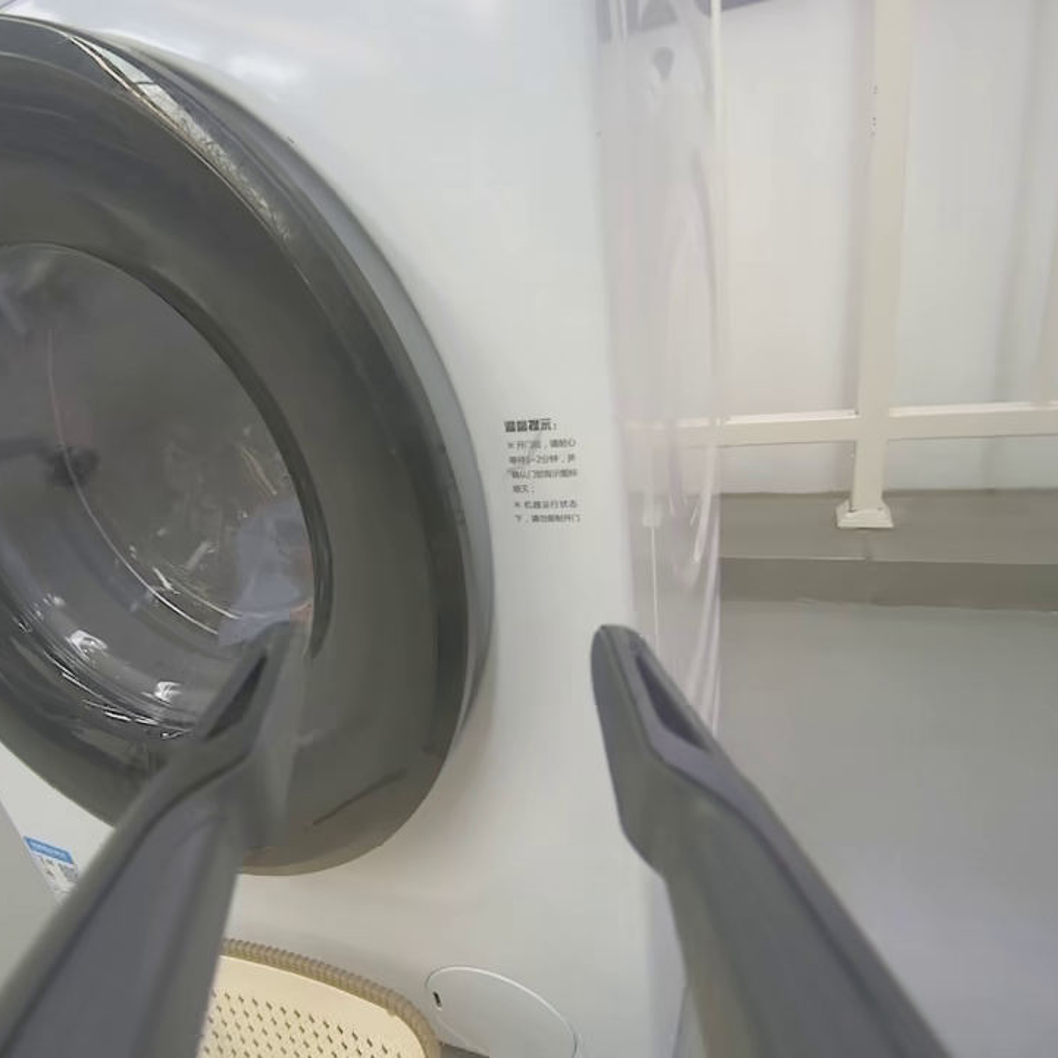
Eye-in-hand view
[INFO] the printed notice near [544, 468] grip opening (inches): 1.2
